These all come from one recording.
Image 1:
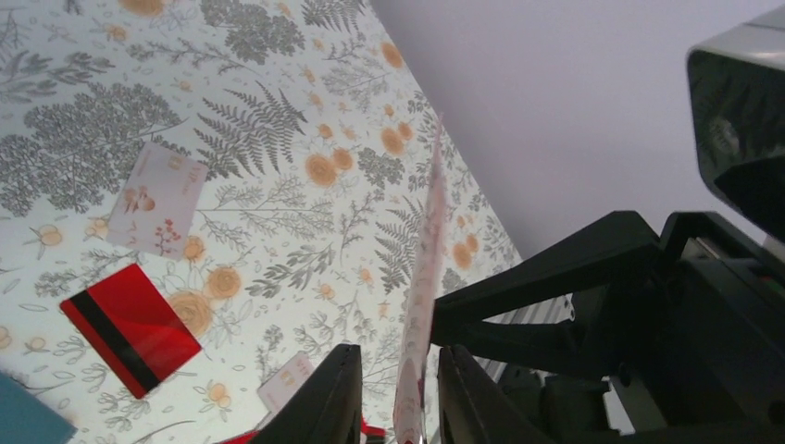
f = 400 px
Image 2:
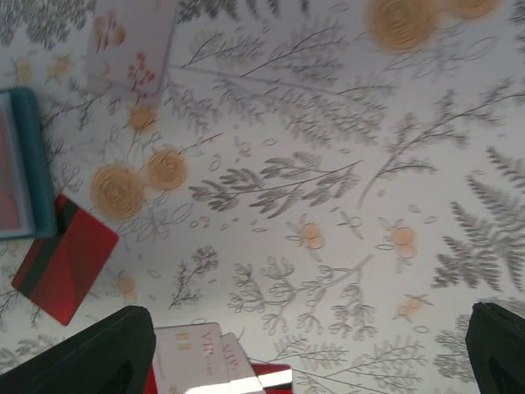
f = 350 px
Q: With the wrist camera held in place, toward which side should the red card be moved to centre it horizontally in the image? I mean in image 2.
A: right
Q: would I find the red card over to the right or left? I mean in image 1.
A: left
